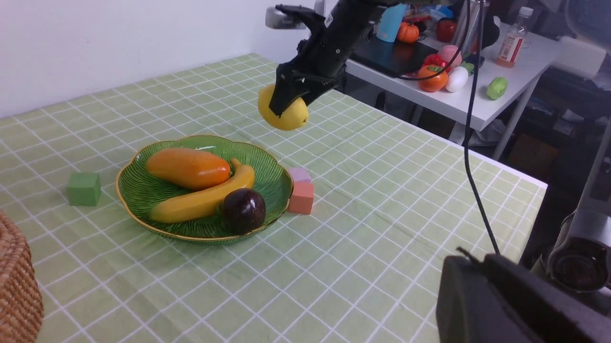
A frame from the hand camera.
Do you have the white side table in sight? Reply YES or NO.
YES
